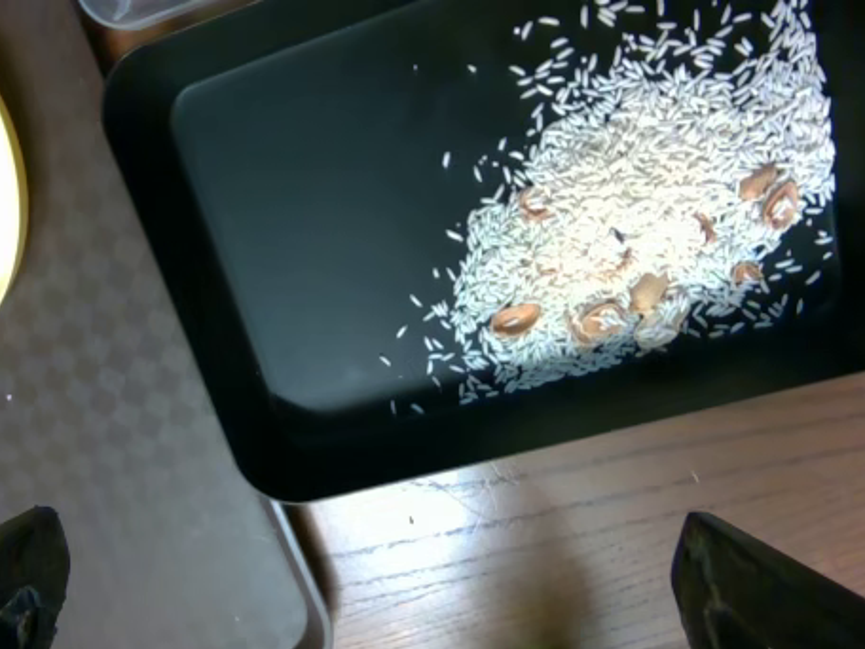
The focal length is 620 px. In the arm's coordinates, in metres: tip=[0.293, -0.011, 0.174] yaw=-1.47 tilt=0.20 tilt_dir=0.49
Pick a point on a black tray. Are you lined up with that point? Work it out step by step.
Black tray: pixel (281, 124)
Spot straight below the gripper: (396, 317)
Error right in the picture: about -0.049 m
Error up in the picture: about 0.080 m
Picture right, in the arm's axes = (cos(yaw), sin(yaw)) = (cos(-1.47), sin(-1.47)) = (0.101, -0.995)
Picture up, in the arm's axes = (-sin(yaw), cos(yaw)) = (0.995, 0.101)
Move = error right * picture right + error up * picture up = -0.049 * (0.101, -0.995) + 0.080 * (0.995, 0.101) = (0.075, 0.057) m
New position = tip + move = (0.293, -0.011) + (0.075, 0.057) = (0.368, 0.046) m
Distance to move = sqrt(0.075^2 + 0.057^2) = 0.094 m
Lined up (within 0.02 m)? 0.094 >= 0.02, so no
